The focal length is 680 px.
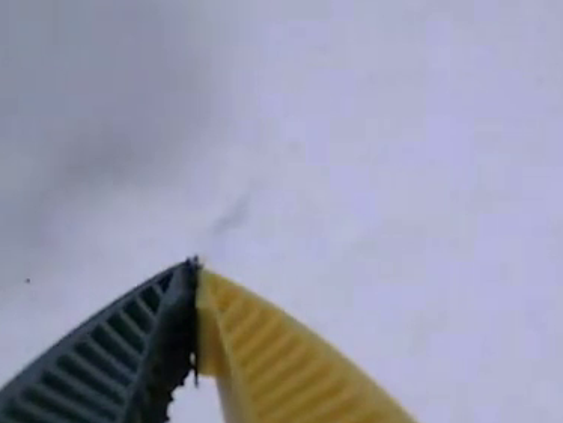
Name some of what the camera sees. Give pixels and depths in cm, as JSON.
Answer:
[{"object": "table", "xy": [429, 30], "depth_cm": 15.9}]

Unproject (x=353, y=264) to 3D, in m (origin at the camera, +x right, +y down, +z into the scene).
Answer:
(0.016, 0.012, 0.157)

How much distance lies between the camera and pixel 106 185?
140mm

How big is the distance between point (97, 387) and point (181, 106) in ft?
0.223

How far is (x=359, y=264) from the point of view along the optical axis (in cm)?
15.8

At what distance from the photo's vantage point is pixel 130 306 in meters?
0.112

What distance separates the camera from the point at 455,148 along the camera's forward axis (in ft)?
0.535

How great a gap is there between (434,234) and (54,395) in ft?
0.325

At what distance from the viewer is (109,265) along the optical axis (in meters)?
0.142

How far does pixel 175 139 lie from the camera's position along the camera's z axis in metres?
0.144

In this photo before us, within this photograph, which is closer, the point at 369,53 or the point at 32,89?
the point at 32,89

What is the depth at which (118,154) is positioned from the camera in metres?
0.141

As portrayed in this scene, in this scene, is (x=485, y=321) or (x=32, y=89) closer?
(x=32, y=89)

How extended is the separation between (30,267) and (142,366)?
0.051m

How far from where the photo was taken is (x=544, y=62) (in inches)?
6.63

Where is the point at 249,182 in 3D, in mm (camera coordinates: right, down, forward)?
(-7, -6, 149)

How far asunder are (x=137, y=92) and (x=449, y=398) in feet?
0.332
